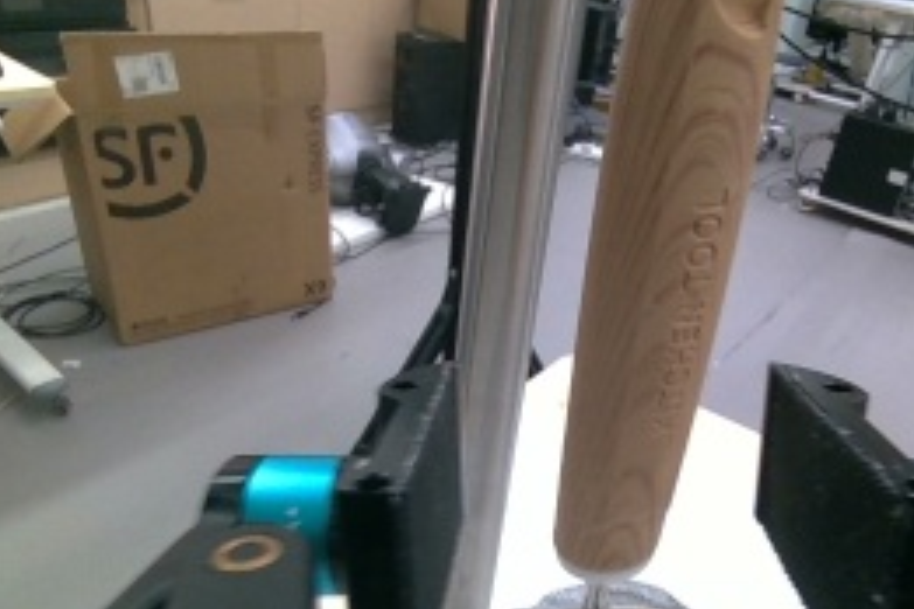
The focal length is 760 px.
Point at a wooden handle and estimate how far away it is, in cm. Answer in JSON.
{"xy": [705, 12], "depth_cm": 10.6}
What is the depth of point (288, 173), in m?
1.82
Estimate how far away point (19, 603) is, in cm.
115.9
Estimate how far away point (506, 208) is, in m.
0.16
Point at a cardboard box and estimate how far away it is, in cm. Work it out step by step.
Location: (190, 134)
Endpoints: (188, 35), (199, 325)
Size in the image = √((199 − 188)² + (325 − 35)²) = 290 px
Physical size ≈ 66.4 cm
Distance from the camera = focal length × physical size / size in the image = 760 × 66.4 / 290 = 174.0 cm
